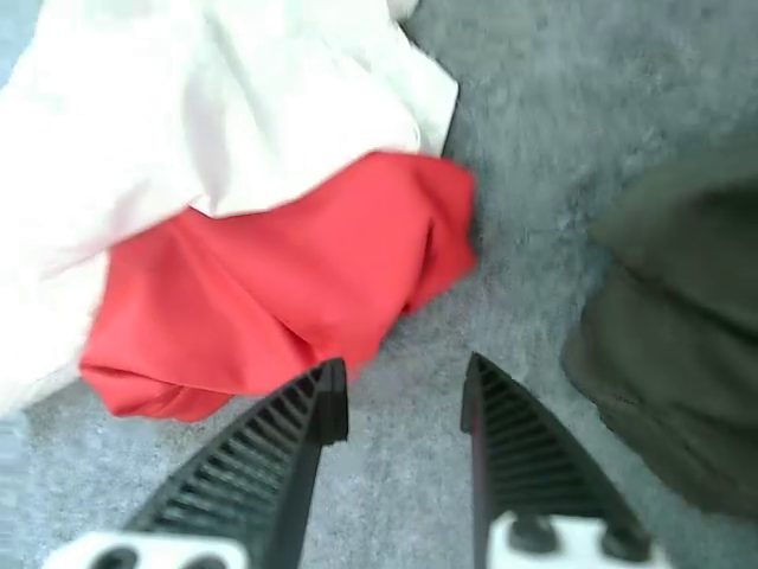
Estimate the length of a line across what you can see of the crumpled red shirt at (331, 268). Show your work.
True size ≈ 18.0 cm
Edges: (84, 349), (470, 224)
Size in the image = √((470 - 84)² + (349 - 224)²) = 406 px
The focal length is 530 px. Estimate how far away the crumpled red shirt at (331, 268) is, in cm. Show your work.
Depth = focal length × true size / size in the image = 530 × 18.0 / 406 = 23.5 cm
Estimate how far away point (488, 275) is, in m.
0.257
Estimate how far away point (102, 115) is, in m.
0.208
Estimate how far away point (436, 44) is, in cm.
26.0
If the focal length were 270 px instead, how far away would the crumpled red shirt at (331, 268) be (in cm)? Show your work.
Depth = focal length × true size / size in the image = 270 × 18.0 / 406 = 12.0 cm
